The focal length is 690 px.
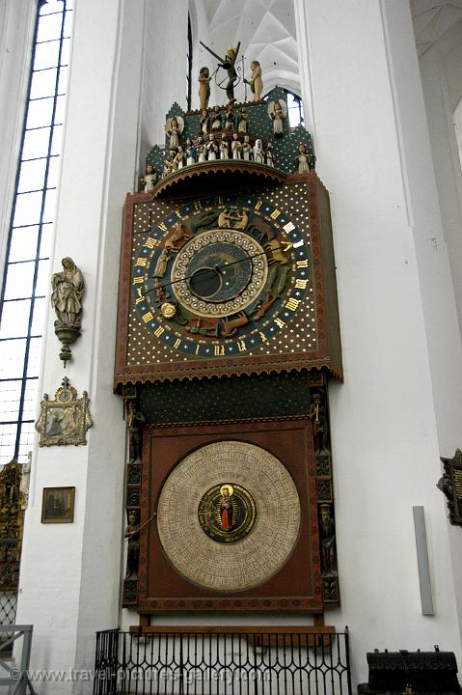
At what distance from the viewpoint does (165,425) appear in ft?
27.8

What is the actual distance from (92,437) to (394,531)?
360 cm

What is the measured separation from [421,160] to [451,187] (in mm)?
3614

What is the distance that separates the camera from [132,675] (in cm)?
759

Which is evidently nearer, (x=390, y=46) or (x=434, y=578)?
(x=434, y=578)

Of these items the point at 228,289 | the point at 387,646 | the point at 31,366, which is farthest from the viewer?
the point at 31,366

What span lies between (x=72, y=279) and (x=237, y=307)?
6.96 ft

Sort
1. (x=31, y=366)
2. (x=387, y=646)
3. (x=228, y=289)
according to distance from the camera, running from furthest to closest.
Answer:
(x=31, y=366) → (x=228, y=289) → (x=387, y=646)

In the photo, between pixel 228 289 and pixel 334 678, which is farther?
pixel 228 289

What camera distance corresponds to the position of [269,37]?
1719cm

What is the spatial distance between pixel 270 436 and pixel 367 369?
1409 mm

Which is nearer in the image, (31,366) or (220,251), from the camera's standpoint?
(220,251)

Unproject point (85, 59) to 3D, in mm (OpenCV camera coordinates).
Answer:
(-2142, -4233, 10141)

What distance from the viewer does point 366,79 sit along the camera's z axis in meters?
9.53

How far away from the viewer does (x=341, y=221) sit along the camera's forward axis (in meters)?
8.98

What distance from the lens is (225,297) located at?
852cm

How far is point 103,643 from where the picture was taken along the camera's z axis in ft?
24.3

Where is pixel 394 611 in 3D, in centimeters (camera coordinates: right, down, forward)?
(173, 279, 730)

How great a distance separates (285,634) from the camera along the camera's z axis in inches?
289

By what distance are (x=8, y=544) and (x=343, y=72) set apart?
803 cm

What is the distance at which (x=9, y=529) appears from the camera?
9.52 metres

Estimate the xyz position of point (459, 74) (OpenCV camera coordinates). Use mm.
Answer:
(4778, -5695, 14414)

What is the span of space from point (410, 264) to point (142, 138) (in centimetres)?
443
